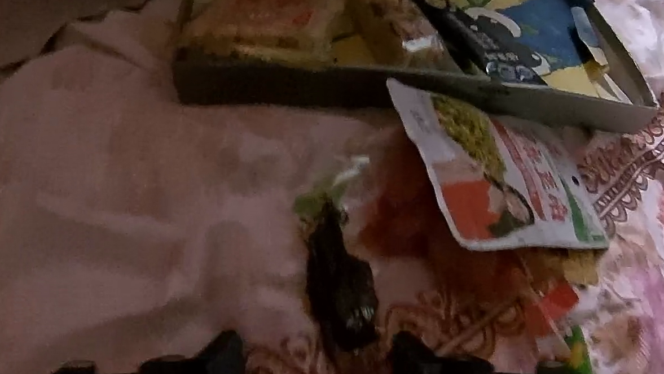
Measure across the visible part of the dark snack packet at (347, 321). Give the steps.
Physical span ≈ 2.3 cm
Endpoints: (319, 328), (376, 315)
Apparent span = √((376 - 319)² + (328 - 315)²) = 58 px
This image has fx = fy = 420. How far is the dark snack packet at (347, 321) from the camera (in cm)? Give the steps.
Depth = focal length × physical span / apparent span = 420 × 2.3 / 58 = 16.7 cm
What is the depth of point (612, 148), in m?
0.259
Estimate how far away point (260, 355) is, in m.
0.153
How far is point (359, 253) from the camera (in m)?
0.184
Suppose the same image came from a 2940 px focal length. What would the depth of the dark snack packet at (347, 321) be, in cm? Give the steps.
Depth = focal length × physical span / apparent span = 2940 × 2.3 / 58 = 116.6 cm
